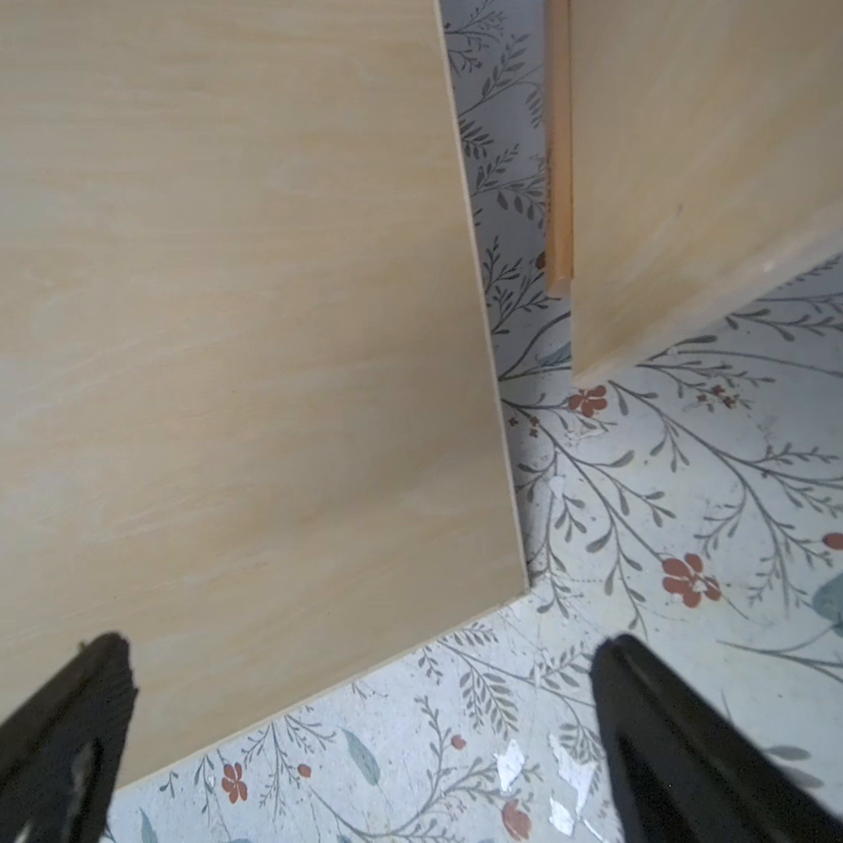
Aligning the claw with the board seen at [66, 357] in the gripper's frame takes nine centimetres left and two centimetres up.
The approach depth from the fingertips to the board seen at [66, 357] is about seven centimetres.
